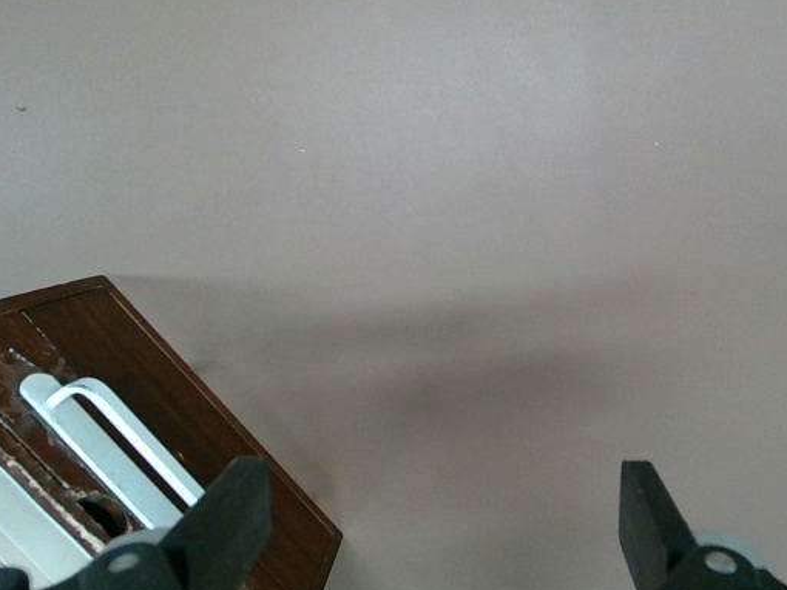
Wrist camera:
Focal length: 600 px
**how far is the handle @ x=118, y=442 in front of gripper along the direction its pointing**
0.264 m.

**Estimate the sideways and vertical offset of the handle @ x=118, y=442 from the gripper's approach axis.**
0.261 m to the left / 0.138 m down.

